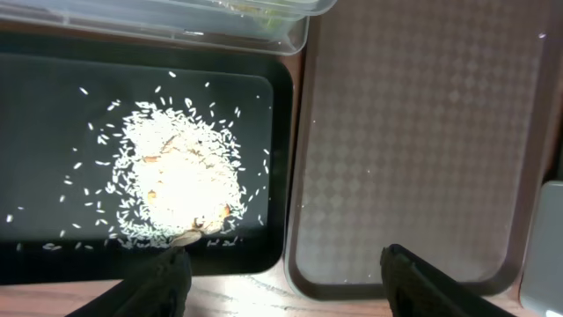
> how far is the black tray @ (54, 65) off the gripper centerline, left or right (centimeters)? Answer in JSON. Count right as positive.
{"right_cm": -19.2}
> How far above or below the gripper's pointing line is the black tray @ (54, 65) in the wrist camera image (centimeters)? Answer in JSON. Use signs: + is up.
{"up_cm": 3.8}
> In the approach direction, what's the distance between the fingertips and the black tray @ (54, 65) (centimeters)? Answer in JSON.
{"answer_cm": 17.6}
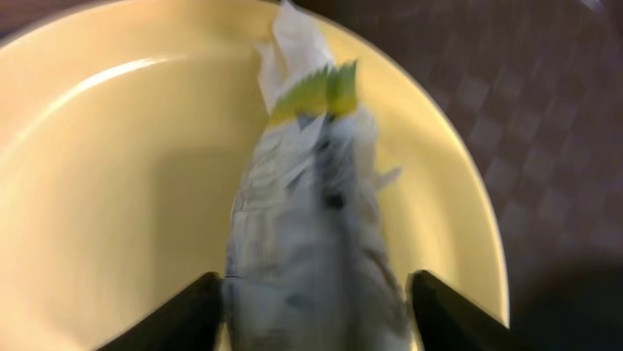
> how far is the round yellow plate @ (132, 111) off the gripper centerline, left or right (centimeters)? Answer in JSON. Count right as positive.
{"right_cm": -6.4}
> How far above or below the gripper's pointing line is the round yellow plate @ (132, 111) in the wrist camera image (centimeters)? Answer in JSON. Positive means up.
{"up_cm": 4.4}
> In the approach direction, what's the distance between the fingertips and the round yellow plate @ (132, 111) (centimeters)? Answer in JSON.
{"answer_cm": 4.0}
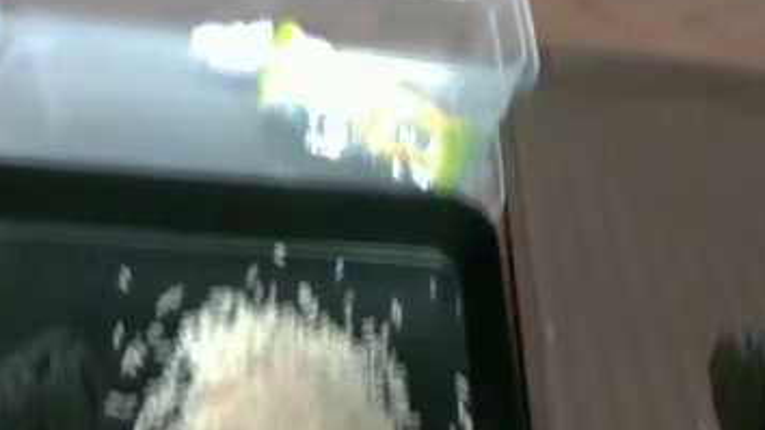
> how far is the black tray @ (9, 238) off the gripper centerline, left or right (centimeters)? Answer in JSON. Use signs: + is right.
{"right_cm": -19.2}
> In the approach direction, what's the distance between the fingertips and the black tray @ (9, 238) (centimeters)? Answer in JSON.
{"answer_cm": 21.1}
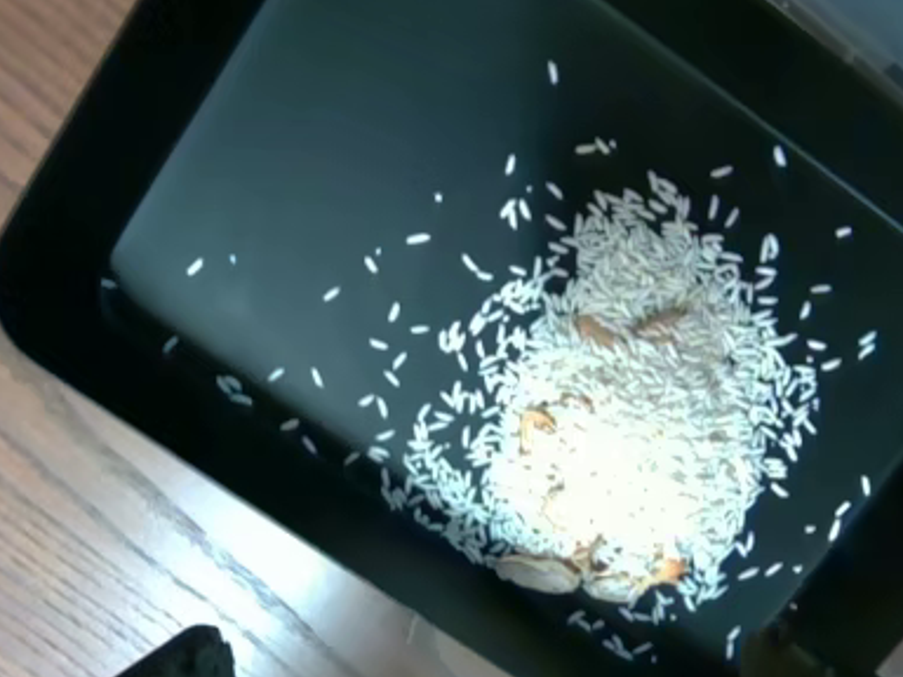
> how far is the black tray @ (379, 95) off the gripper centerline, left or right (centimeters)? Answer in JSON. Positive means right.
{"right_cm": -3.1}
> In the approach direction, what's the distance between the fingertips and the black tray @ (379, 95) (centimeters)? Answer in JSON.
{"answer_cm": 17.9}
